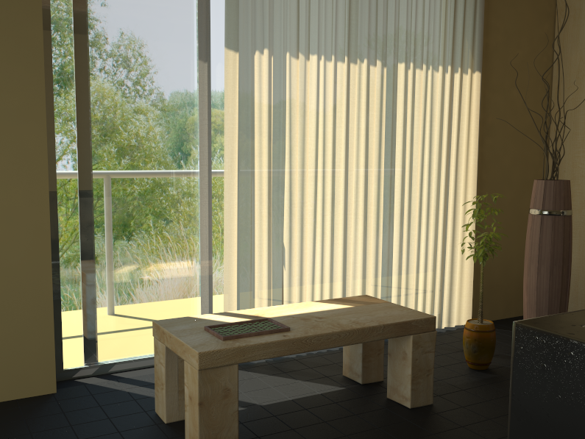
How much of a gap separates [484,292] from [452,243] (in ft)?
1.60

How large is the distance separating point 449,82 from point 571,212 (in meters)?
1.08

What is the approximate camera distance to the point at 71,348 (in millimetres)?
3180

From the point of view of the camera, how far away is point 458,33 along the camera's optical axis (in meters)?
3.97

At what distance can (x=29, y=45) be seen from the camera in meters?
2.82

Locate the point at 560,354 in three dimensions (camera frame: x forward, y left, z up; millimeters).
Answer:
(1277, -524, -265)

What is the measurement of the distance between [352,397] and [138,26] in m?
2.05

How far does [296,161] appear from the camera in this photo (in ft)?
11.4

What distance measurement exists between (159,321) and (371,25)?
203 centimetres

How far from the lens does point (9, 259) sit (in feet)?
9.34

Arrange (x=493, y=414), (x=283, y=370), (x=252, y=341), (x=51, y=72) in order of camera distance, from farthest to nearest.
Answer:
(x=283, y=370) → (x=51, y=72) → (x=493, y=414) → (x=252, y=341)

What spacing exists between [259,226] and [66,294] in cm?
101

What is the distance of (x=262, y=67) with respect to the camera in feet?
10.9

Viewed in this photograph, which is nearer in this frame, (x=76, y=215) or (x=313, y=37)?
(x=76, y=215)

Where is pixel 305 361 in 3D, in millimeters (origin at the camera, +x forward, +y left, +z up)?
(3489, -67, -763)

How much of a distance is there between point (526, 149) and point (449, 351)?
1577 mm

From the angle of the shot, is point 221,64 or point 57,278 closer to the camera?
point 57,278

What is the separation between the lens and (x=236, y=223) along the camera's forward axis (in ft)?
11.0

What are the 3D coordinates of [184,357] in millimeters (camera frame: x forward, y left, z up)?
(2423, 404, -517)

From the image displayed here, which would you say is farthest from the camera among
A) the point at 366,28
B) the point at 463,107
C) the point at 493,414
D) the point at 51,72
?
the point at 463,107

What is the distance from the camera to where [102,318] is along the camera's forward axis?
10.6ft

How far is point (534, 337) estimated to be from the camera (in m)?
1.33
